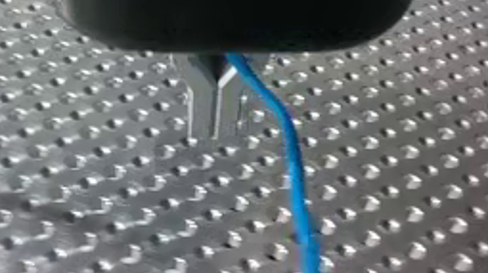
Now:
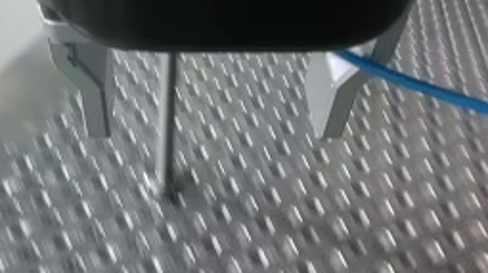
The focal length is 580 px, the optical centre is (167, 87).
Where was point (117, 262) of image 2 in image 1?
out of view
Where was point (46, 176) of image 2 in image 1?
out of view
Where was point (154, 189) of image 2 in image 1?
out of view
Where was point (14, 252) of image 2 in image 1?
out of view
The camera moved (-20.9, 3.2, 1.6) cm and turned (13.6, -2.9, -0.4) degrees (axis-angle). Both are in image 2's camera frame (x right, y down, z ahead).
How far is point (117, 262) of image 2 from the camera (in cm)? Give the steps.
Match in image 1: out of view, so can't triangulate
Depth ≈ 23.9 cm
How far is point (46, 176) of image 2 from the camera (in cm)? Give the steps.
Match in image 1: out of view, so can't triangulate
Depth ≈ 28.3 cm
